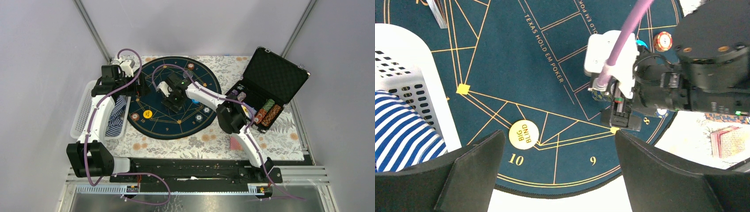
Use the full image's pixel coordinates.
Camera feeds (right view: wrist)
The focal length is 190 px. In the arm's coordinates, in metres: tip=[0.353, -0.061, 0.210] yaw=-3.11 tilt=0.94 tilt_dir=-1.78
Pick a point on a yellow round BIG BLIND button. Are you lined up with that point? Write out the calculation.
Yellow round BIG BLIND button: at (523, 134)
Spot straight below the gripper: (528, 121)
Offset right in the picture ≈ -0.008 m
Offset up in the picture ≈ -0.022 m
Picture right, in the arm's axes = (cos(yaw), sin(yaw)) = (cos(-3.11), sin(-3.11)) = (-1.000, -0.032)
Picture up, in the arm's axes = (-sin(yaw), cos(yaw)) = (0.032, -1.000)
Move = offset right · picture right + offset up · picture up = -0.008 · (-1.000, -0.032) + (-0.022) · (0.032, -1.000) = (0.007, 0.022) m
Goal = tip + move = (0.353, -0.061) + (0.007, 0.022) = (0.360, -0.039) m
Length of the move = √(0.007² + 0.022²) = 0.023 m
Lined up (within 0.02 m)? 0.023 ≥ 0.02, so no
